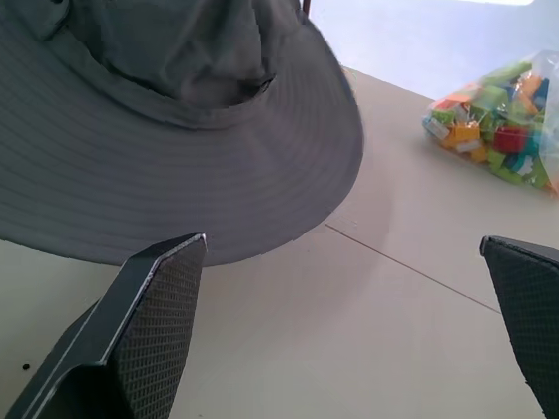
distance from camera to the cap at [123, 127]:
174 millimetres
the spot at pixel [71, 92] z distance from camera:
167 millimetres
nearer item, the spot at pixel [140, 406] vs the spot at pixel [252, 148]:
the spot at pixel [140, 406]
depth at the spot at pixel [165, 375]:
72 millimetres
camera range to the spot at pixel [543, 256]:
76 millimetres
